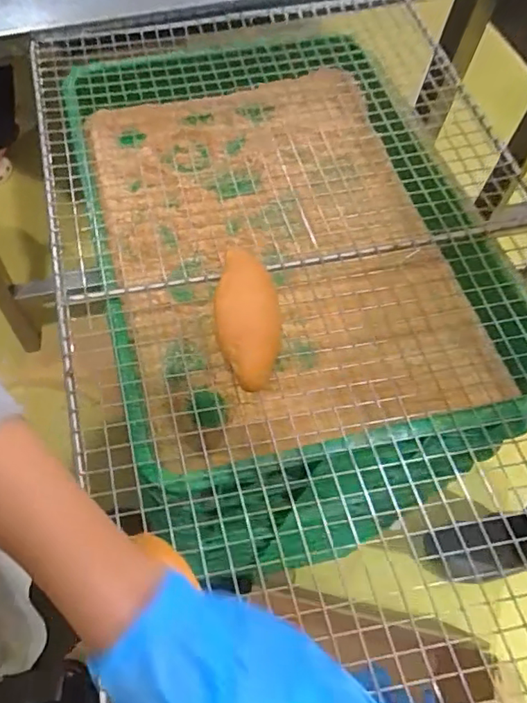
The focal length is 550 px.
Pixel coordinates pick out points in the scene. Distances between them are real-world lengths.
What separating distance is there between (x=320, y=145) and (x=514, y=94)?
0.533 metres

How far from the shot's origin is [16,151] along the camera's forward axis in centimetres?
173.0

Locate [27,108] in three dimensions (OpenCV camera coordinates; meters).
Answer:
(-0.717, -0.730, 1.618)

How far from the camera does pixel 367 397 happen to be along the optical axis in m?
0.522

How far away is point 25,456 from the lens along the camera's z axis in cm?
26.1

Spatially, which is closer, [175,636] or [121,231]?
[175,636]

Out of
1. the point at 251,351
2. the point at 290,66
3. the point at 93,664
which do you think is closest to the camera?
the point at 93,664

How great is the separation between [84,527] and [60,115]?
0.604m

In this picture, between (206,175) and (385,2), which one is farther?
(385,2)

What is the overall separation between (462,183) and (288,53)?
298 millimetres

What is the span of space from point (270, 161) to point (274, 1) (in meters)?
0.242

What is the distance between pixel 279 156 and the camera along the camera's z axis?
0.764 meters

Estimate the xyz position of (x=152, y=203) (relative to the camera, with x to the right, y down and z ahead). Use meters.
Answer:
(-0.149, -0.194, 0.722)

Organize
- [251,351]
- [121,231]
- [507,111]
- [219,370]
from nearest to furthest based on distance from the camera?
[251,351], [219,370], [121,231], [507,111]

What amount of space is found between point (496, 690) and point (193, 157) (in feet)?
2.224

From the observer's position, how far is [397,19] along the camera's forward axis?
0.836 m

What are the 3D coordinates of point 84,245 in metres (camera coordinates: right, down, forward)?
(-0.197, -0.115, 0.585)

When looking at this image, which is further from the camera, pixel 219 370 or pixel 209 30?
pixel 209 30

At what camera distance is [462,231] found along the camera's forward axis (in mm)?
620

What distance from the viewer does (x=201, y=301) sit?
634 millimetres

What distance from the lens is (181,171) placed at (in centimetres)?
75.9

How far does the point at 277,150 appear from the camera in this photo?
30.39 inches

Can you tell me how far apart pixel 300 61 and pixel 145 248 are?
1.082 feet
